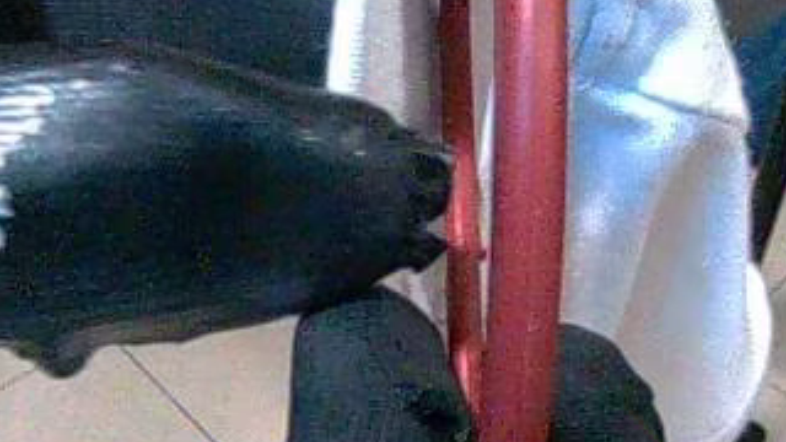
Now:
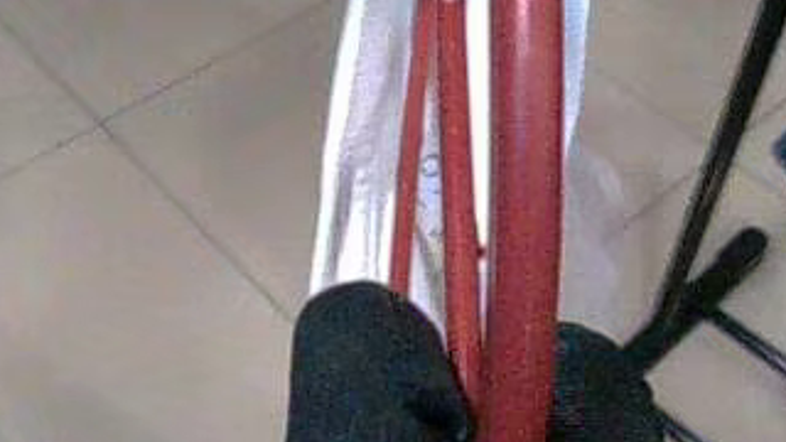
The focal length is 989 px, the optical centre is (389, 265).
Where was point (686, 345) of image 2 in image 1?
out of view
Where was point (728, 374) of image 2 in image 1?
out of view
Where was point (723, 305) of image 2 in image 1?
out of view
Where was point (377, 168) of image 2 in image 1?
moved
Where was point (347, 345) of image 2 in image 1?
on the gripper
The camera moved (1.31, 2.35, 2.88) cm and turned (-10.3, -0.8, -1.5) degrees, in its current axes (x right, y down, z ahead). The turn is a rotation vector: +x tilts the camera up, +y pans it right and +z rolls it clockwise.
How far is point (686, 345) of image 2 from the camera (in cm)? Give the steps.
Same point in image 1: out of view, so can't triangulate
Depth ≈ 100.5 cm
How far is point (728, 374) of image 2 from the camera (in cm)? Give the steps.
Same point in image 1: out of view, so can't triangulate
Depth ≈ 98.2 cm
